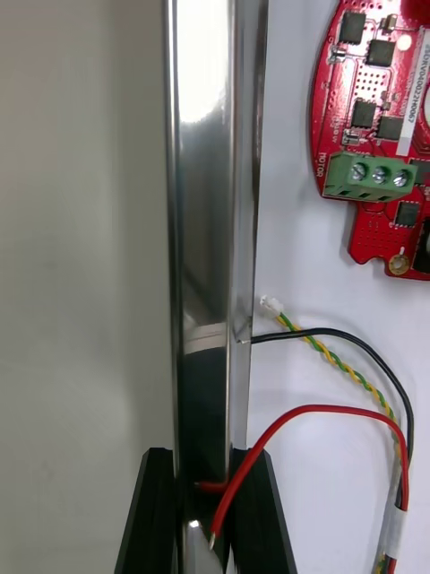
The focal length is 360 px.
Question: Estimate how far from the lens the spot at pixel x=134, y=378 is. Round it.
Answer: It's 12cm away.

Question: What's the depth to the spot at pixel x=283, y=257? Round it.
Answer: 11cm, roughly.

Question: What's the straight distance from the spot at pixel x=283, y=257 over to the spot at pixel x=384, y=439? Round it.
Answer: Looks like 8cm.

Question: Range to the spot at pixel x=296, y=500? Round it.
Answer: Depth: 14cm.

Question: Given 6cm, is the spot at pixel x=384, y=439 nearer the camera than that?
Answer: no

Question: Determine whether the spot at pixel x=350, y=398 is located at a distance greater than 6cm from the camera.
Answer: yes

